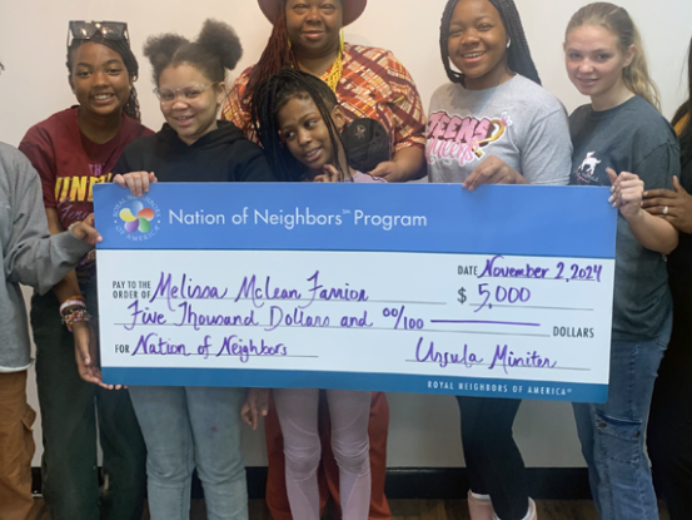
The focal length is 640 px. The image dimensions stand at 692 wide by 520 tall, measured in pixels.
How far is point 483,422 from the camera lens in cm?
177

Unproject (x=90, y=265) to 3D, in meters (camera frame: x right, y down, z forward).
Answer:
(-0.70, 0.01, 1.70)

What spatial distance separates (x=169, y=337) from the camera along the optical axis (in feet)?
5.10

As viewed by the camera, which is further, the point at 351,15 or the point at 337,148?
the point at 351,15

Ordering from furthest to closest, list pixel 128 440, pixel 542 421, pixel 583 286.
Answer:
pixel 542 421, pixel 128 440, pixel 583 286

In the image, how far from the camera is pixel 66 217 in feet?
5.48

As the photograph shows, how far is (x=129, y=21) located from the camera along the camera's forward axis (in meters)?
2.05

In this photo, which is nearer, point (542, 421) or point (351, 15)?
point (351, 15)

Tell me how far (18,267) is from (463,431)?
4.17ft

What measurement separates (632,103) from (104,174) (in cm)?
133

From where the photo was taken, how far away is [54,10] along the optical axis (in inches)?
80.0

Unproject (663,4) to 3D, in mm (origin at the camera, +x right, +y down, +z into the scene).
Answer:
(994, -802, 2096)

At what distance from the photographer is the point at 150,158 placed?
5.05ft

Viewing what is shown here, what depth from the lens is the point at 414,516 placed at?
2232mm

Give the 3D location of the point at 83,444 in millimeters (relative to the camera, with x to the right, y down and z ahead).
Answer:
(-746, 522, 1751)

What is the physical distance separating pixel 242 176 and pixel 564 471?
1.62m

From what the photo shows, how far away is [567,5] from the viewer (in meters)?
2.08

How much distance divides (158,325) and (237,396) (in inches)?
11.0

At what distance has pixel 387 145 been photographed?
1.67 meters

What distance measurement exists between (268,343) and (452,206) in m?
0.55

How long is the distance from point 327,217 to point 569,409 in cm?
135

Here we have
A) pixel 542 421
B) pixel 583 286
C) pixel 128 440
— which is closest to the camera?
pixel 583 286

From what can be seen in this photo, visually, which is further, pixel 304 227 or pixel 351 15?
pixel 351 15
